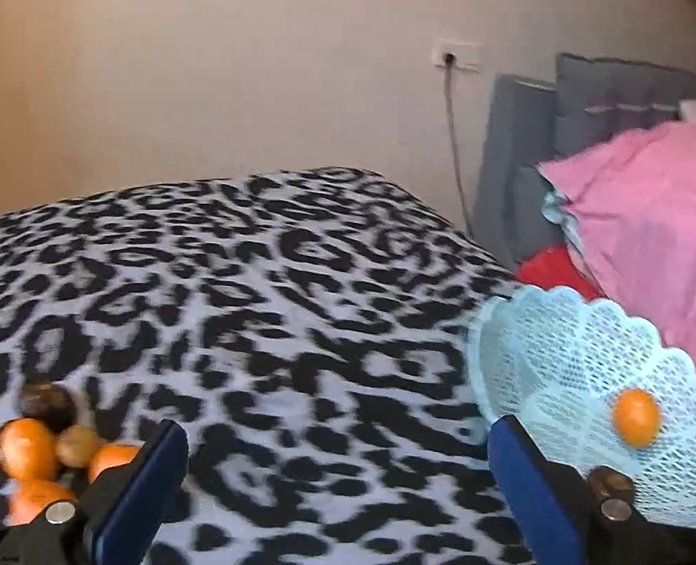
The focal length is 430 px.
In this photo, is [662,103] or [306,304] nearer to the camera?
[306,304]

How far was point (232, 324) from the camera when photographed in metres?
0.32

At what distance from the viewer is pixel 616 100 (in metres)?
1.19

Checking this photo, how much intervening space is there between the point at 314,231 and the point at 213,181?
0.582 ft

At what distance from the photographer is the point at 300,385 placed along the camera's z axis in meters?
0.28

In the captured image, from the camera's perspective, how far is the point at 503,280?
0.41m

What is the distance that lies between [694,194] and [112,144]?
1609 mm

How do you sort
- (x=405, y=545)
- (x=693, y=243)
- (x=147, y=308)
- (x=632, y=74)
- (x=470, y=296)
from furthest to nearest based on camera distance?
(x=632, y=74), (x=693, y=243), (x=470, y=296), (x=147, y=308), (x=405, y=545)

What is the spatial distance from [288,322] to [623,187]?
1.19 meters

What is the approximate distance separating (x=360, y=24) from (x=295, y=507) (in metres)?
1.25

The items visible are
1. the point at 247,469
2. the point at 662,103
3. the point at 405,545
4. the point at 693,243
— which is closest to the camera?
the point at 405,545

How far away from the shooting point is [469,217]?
61.18 inches

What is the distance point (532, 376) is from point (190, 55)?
1128mm

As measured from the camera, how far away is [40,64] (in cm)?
83.8

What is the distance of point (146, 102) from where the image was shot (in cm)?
101.6

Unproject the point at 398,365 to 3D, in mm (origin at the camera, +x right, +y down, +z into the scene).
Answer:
(37, 60, 308)

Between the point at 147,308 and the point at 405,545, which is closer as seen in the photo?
the point at 405,545

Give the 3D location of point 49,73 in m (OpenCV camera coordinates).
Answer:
(-0.806, -0.588, 0.863)

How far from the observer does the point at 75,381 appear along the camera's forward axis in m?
0.25

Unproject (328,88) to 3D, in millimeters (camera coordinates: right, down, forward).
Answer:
(-54, -570, 1167)

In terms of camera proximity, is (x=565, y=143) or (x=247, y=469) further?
(x=565, y=143)

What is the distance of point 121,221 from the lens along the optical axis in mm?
441

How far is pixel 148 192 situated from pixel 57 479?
0.39 meters
